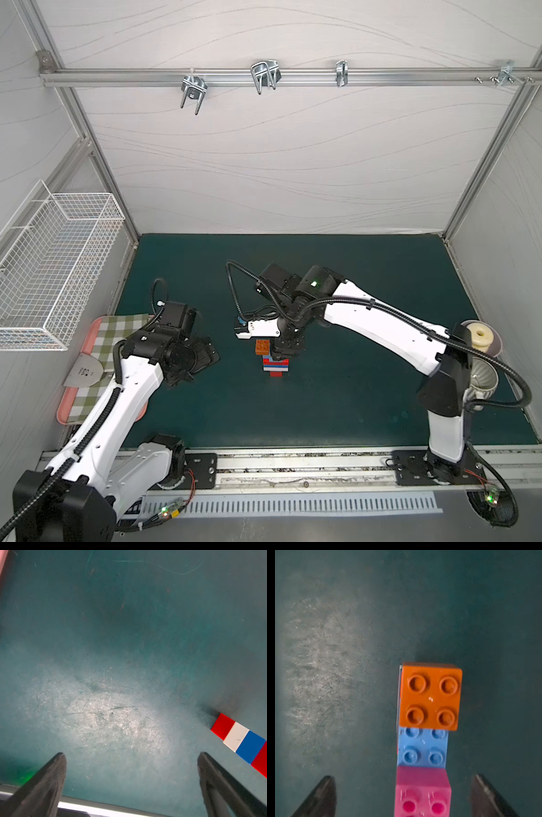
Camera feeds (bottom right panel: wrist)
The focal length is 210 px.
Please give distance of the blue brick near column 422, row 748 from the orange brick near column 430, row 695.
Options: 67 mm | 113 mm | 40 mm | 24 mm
40 mm
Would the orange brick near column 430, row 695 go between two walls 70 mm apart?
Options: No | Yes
Yes
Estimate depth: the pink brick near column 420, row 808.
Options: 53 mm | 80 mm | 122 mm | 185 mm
122 mm
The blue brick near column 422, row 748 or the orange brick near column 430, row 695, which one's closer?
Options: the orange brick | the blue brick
the orange brick
